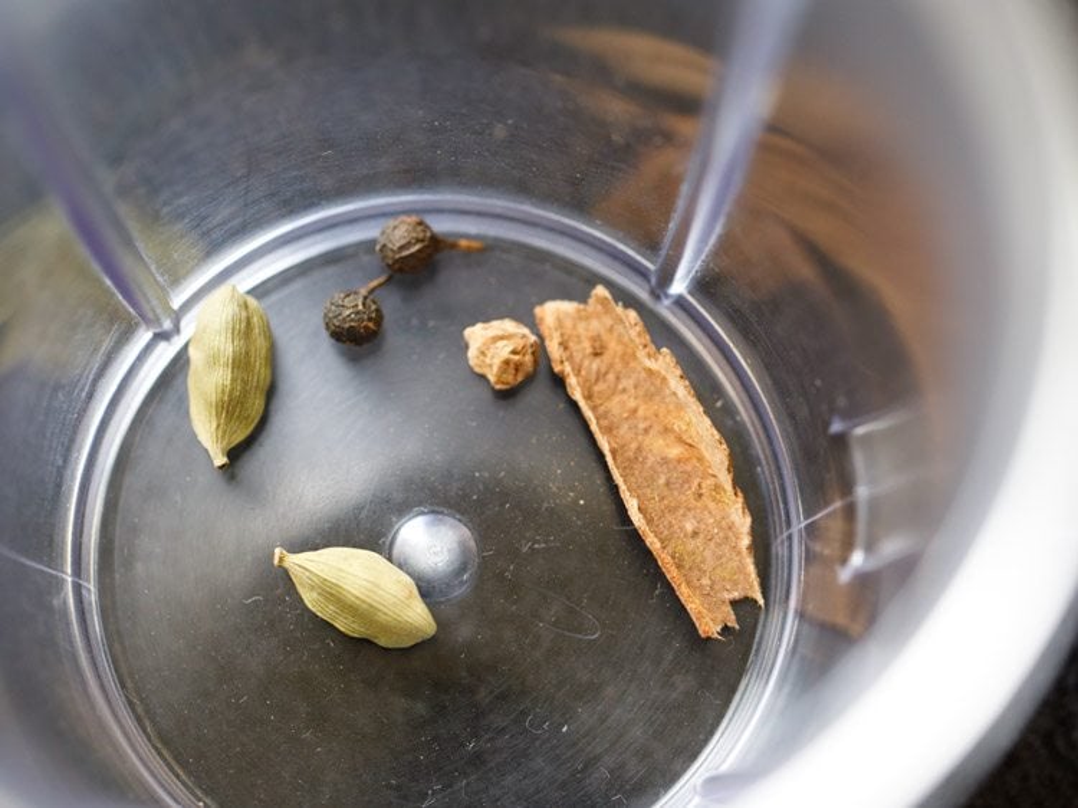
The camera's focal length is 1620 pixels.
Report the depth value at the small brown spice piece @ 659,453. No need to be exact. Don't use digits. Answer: five inches
